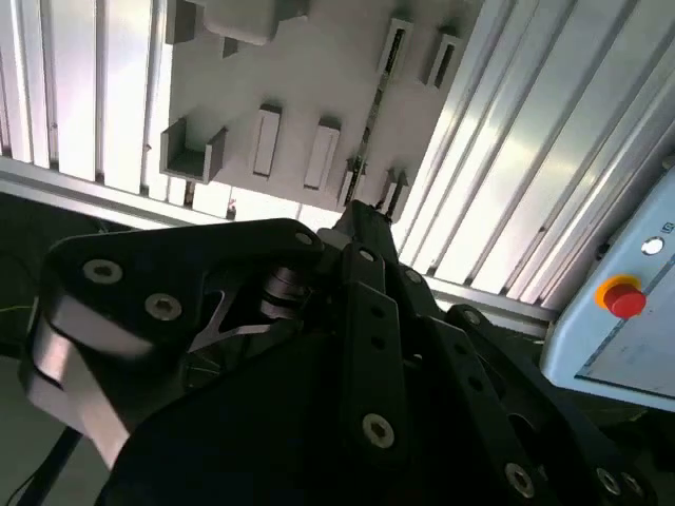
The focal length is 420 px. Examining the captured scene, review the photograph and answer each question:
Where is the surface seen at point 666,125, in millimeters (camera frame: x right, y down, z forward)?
(264, -100, 330)

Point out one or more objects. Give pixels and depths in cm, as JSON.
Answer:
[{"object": "ram", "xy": [371, 111], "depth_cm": 32.4}, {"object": "tray", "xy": [307, 84], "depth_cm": 31.6}, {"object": "red button", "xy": [624, 299], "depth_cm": 34.9}]

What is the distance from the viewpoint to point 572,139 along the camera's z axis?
0.339 m

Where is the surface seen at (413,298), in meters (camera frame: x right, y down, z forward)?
(0.022, 0.013, 0.117)

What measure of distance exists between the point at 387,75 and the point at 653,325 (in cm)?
34.1

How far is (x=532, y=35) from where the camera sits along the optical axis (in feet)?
0.988

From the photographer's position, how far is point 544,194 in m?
0.365

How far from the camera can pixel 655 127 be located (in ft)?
1.086

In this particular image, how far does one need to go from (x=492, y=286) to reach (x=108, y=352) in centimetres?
40.1

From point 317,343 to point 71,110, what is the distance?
35.7cm

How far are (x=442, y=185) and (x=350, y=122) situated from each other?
0.324 ft

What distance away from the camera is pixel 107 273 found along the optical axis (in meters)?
0.073

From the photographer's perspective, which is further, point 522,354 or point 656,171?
point 656,171

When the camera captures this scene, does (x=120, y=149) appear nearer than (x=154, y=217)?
Yes

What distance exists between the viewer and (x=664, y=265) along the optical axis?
0.353m

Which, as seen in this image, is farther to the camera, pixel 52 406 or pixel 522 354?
pixel 522 354

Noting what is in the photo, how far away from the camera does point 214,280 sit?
9.1 cm

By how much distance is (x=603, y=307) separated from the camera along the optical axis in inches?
14.65
